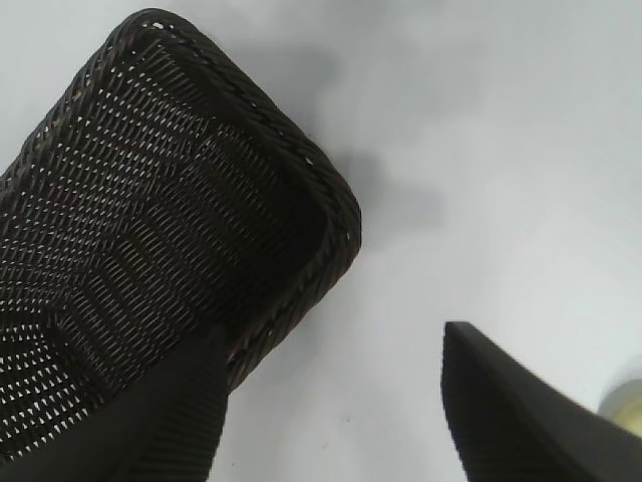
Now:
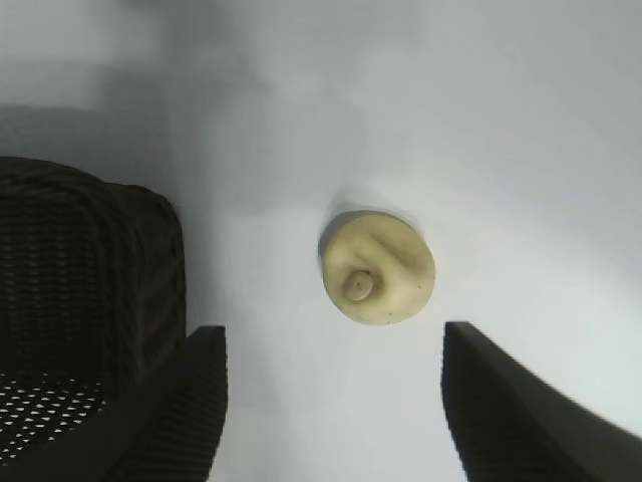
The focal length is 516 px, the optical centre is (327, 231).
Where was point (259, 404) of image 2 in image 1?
out of view
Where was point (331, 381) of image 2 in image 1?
out of view
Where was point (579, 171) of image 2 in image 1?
out of view
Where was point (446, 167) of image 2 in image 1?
out of view
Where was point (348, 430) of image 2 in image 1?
out of view
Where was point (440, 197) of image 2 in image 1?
out of view
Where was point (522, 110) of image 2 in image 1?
out of view
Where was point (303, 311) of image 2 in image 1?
out of view
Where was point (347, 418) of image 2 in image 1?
out of view
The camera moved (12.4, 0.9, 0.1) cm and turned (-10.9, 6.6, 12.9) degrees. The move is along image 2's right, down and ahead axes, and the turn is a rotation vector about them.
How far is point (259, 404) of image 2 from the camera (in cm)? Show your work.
Match in image 1: out of view, so can't triangulate
Depth by eye ≈ 32.1 cm
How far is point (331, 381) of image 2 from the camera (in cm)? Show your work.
Match in image 1: out of view, so can't triangulate
Depth by eye ≈ 30.9 cm
